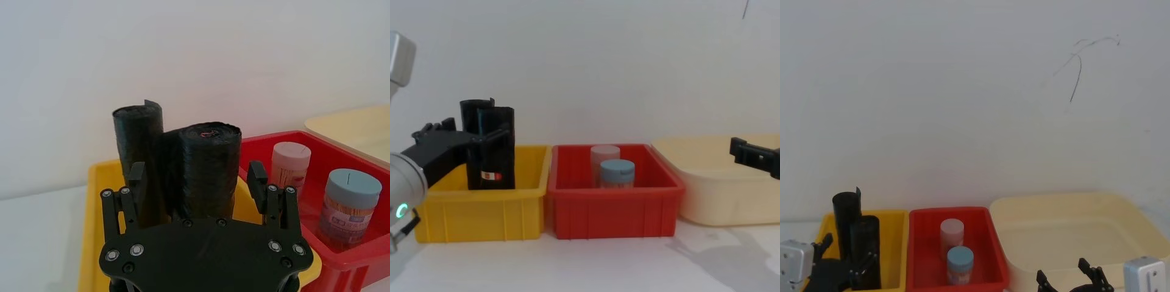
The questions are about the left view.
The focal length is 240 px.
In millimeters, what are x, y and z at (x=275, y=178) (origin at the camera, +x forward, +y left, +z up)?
(325, -107, -48)

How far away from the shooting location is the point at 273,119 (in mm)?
482

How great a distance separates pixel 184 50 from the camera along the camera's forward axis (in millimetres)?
375

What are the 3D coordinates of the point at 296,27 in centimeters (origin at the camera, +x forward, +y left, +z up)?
(42.9, -18.2, 20.7)

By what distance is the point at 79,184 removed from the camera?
39.9 cm

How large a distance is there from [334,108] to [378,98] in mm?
134

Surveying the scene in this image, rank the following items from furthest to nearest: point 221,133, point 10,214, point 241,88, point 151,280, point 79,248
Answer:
point 241,88 → point 10,214 → point 79,248 → point 221,133 → point 151,280

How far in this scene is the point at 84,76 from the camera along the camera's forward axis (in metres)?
0.343

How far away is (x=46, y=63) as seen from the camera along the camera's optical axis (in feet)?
1.053

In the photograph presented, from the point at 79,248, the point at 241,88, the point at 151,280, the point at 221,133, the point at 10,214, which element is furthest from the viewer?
the point at 241,88

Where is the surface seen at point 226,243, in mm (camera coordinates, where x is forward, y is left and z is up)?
(108, -14, -46)

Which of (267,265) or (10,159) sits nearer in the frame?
(267,265)

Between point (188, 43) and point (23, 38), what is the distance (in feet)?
0.724

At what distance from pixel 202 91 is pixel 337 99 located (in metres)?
0.325

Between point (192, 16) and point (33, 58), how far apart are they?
22.8 cm

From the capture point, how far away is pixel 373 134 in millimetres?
532

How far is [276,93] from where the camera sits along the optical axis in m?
0.464

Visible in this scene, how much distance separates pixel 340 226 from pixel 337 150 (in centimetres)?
13.2

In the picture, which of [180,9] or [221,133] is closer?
[221,133]

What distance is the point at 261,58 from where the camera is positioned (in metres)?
0.425

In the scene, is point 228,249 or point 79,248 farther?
point 79,248

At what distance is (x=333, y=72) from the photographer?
498 millimetres
